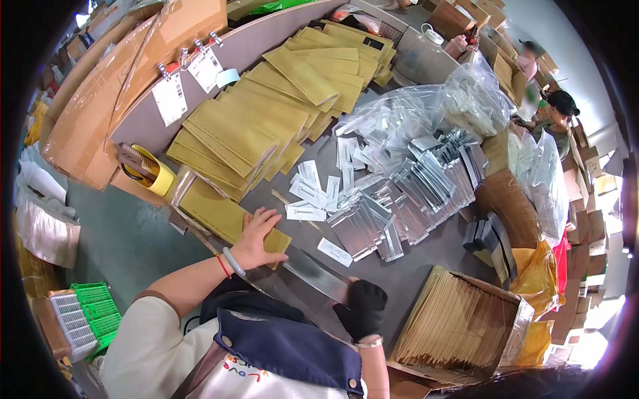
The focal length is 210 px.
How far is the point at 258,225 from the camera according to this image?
410 millimetres

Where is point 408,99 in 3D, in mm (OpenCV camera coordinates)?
(262, -337, 551)

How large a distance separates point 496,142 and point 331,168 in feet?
1.940

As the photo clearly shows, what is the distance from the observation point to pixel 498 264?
1.555 feet

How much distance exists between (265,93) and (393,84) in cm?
47.0

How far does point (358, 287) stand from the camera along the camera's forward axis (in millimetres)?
389

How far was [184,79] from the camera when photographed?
1.063ft

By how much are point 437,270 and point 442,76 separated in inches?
31.70

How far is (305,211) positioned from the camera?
0.479 m

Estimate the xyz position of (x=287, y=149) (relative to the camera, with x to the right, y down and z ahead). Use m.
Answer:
(-0.094, -0.135, 0.481)

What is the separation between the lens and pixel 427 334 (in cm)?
41.9

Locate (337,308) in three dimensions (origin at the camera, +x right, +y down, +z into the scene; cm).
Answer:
(2.3, 21.3, 38.3)

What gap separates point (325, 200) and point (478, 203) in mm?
561

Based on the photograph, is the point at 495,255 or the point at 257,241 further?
the point at 495,255

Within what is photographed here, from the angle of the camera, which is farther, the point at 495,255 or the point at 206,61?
the point at 495,255

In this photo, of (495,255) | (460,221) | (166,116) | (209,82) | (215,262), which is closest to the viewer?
(215,262)

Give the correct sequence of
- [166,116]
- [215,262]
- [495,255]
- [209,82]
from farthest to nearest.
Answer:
[495,255] > [209,82] > [166,116] > [215,262]

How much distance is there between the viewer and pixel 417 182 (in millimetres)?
463

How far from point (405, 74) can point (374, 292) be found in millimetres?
755

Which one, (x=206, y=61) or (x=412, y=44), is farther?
(x=412, y=44)

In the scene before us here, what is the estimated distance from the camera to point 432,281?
1.523 feet

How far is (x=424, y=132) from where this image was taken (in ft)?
1.777

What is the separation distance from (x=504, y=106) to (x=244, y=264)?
0.873m
